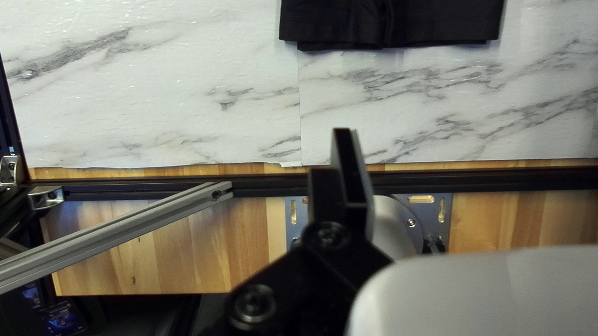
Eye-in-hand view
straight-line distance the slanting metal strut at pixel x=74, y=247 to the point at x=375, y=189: 310mm.
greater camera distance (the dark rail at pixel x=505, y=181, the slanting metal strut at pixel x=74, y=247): The dark rail.
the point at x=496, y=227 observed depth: 578mm.
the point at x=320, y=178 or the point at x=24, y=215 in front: The point at x=320, y=178.
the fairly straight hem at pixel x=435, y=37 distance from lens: 478mm.
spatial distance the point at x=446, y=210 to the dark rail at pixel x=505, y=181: 70mm.
